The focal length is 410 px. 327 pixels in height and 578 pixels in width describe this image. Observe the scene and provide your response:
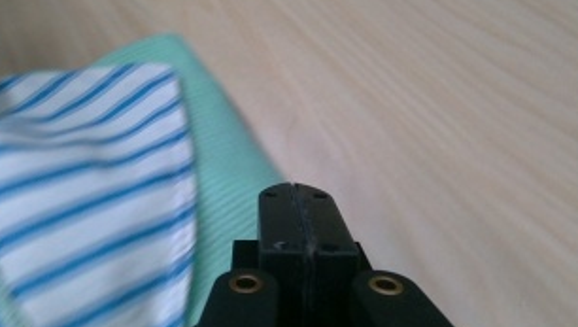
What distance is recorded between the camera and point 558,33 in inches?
8.95

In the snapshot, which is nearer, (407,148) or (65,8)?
(407,148)

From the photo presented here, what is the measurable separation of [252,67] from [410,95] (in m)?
0.077

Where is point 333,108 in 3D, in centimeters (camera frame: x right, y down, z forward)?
(2.0, -2.5, 19.4)

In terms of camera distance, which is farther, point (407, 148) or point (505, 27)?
point (505, 27)

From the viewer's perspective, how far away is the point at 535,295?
0.150 metres

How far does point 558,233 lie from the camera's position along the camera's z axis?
0.537ft

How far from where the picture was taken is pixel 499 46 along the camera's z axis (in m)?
0.221

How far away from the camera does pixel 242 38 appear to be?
0.219 m

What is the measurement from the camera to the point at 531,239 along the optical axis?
0.162 meters

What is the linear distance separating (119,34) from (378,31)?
0.455 feet

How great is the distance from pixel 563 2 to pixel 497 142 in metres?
0.111

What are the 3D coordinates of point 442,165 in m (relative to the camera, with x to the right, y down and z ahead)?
(0.064, 0.001, 0.179)

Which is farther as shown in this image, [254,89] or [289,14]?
[289,14]

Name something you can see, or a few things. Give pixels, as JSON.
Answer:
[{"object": "striped cloth", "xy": [78, 206]}, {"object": "green cloth", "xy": [229, 188]}]

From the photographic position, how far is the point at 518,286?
151mm

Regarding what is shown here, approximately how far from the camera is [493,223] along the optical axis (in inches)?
6.49

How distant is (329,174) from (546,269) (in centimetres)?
8.6
